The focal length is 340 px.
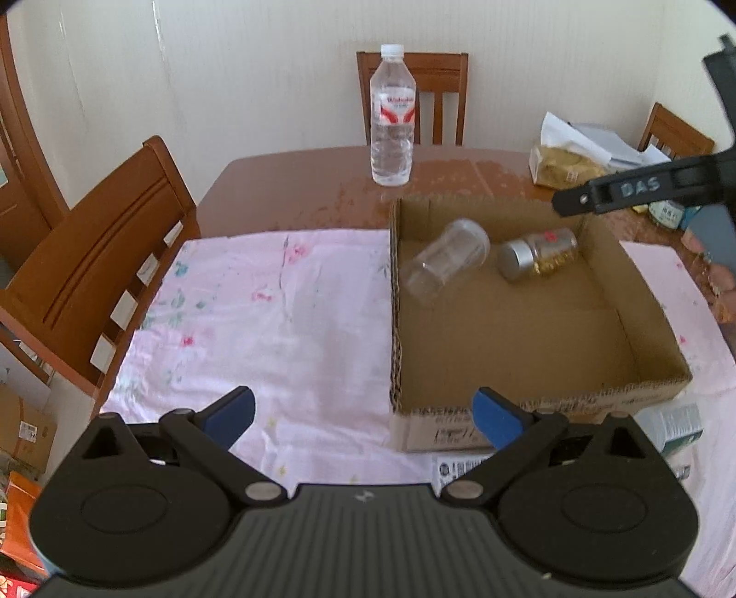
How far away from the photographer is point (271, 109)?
1088 millimetres

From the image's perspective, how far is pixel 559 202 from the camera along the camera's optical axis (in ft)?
0.642

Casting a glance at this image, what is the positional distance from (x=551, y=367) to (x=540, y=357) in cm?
1.4

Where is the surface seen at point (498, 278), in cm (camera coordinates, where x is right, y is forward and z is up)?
(14.3, 34.4, 3.3)

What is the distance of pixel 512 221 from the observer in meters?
0.359

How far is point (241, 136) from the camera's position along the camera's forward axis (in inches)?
45.94

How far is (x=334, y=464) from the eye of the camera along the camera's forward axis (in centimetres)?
23.9

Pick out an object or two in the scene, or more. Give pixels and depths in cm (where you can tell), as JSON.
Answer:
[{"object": "clear empty plastic jar", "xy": [443, 261]}, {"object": "small bottle", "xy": [676, 424]}, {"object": "pink floral cloth", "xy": [257, 313], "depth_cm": 34.1}, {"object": "open cardboard box", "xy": [395, 299], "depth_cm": 25.1}]

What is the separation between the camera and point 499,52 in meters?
0.896

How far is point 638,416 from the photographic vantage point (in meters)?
0.195

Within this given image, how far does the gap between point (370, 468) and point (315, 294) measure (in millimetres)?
186

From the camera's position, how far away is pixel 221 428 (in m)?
0.105

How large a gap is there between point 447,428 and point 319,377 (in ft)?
0.415

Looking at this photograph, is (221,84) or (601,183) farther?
(221,84)

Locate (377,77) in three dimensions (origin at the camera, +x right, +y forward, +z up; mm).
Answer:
(19, 393, 318)

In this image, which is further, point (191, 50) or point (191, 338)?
point (191, 50)

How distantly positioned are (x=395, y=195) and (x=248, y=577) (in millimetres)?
501

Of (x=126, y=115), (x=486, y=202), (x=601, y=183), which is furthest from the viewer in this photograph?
(x=126, y=115)
